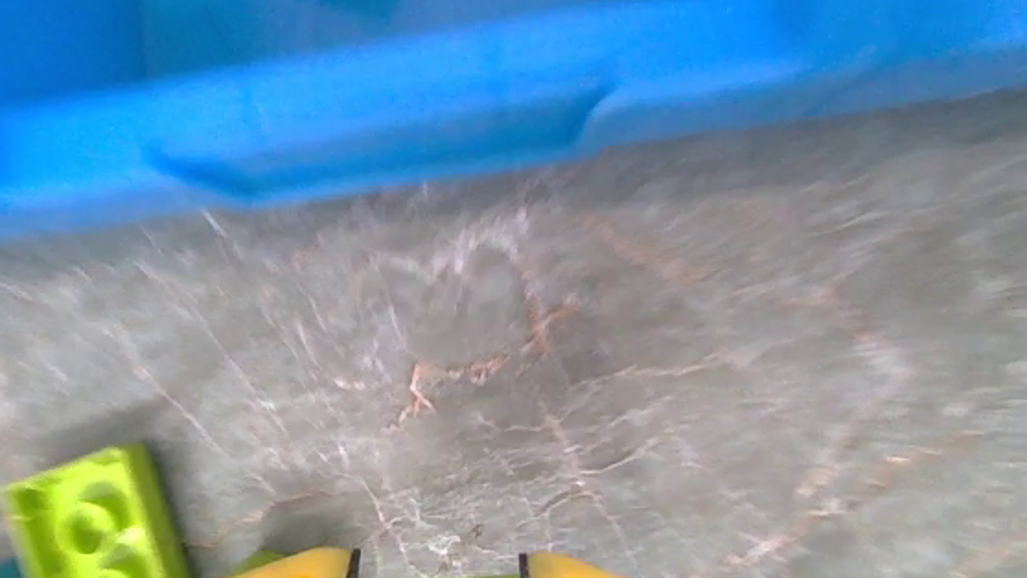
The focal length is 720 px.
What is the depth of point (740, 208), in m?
0.158
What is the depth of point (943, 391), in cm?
15.3
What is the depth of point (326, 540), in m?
0.169
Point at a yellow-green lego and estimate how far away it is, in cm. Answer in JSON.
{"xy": [100, 556], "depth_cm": 16.4}
